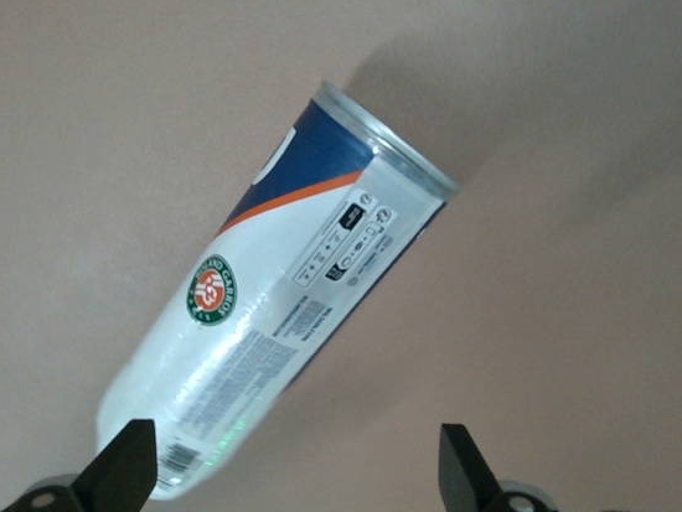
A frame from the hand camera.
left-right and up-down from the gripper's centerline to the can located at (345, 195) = 1.6cm right, 8.8cm up
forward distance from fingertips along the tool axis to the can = 2.4cm
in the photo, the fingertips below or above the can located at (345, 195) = below
